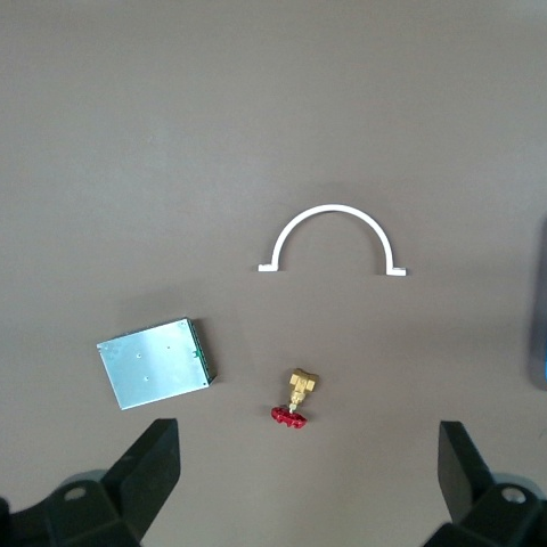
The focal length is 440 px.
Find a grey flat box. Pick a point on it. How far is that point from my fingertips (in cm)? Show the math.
Where the fingertips would meet: pixel (308, 445), depth ≈ 16.4 cm
Grey flat box: pixel (153, 362), depth ≈ 59.8 cm
Forward = object depth - fingertip depth = 59.8 - 16.4 = 43.4 cm
Right of the fingertips ≈ -23.8 cm
Down from the fingertips ≈ 5.3 cm
Distance = √(forward² + right² + down²) = √(43.4² + (-23.8)² + 5.3²) = 49.8 cm
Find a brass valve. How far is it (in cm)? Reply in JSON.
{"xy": [294, 401], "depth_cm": 61.4}
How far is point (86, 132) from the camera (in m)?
0.59
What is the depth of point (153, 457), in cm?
13.1
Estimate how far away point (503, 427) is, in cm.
64.4
